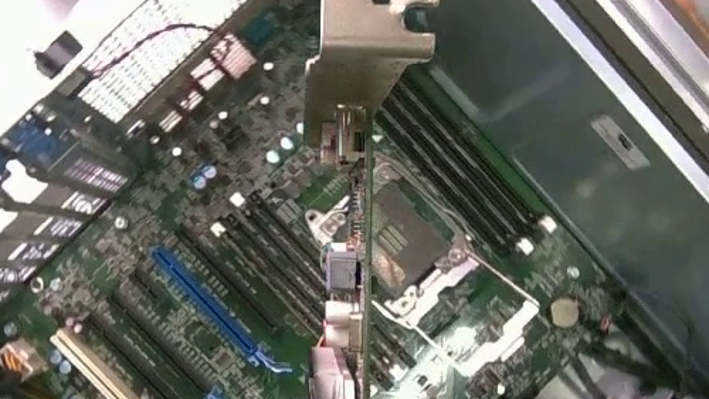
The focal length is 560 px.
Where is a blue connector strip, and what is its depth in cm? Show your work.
Location: (162, 257)
Endpoints: (152, 251), (278, 372)
Span in the image = √((278 − 152)² + (372 − 251)²) = 175 px
Physical span ≈ 11.1 cm
Depth = focal length × physical span ÷ span in the image = 560 × 11.1 ÷ 175 = 35.5 cm
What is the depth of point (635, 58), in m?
0.217
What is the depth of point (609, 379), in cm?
39.2
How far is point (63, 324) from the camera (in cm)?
36.3
